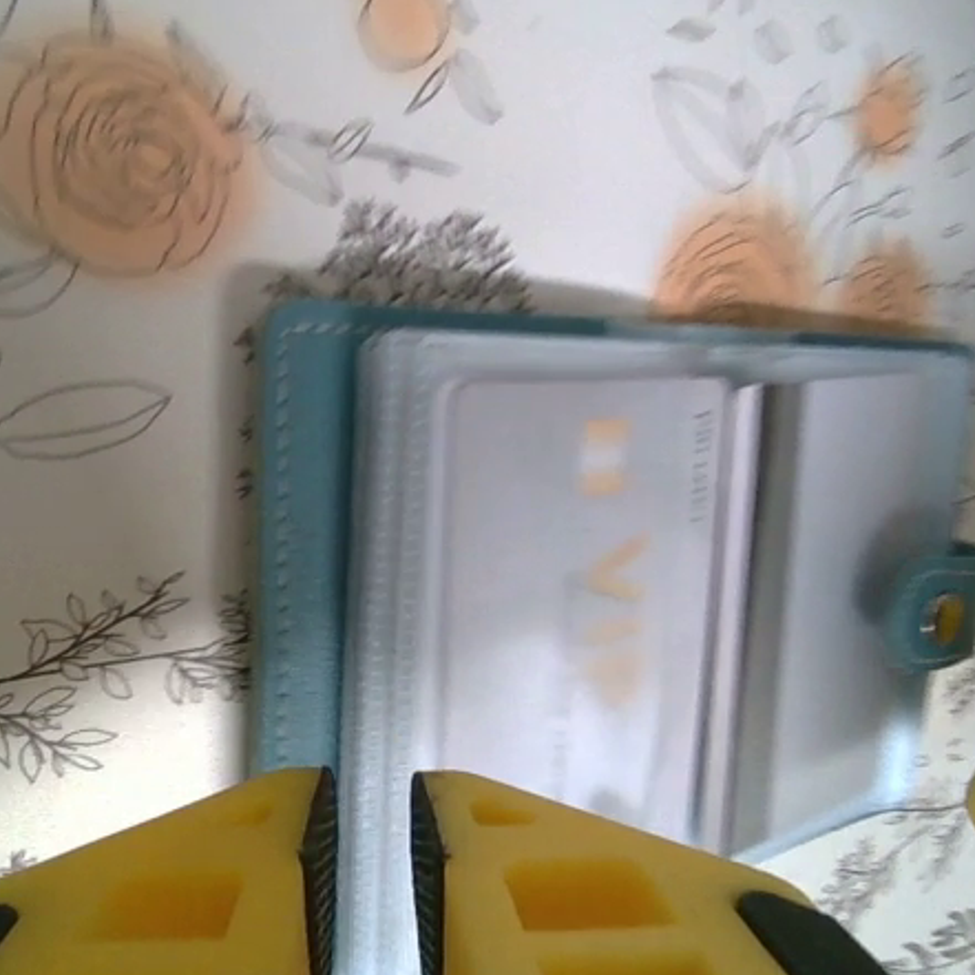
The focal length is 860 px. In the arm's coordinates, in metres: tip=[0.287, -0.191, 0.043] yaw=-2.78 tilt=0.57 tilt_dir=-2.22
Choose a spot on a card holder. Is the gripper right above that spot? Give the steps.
Card holder: pixel (303, 602)
Spot straight below the gripper: (287, 723)
Gap right in the picture ≈ 0.003 m
Gap up in the picture ≈ 0.017 m
Picture right, in the arm's axes = (cos(yaw), sin(yaw)) = (cos(-2.78), sin(-2.78)) = (-0.935, -0.354)
Picture up, in the arm's axes = (-sin(yaw), cos(yaw)) = (0.354, -0.935)
Move = gap right × picture right + gap up × picture up = 0.003 × (-0.935, -0.354) + 0.017 × (0.354, -0.935) = (0.003, -0.017) m
Target = tip + move = (0.287, -0.191) + (0.003, -0.017) = (0.290, -0.208) m
Distance to move = √(0.003² + (-0.017)²) = 0.017 m
Lined up (within 0.02 m)? 0.017 < 0.02, so yes
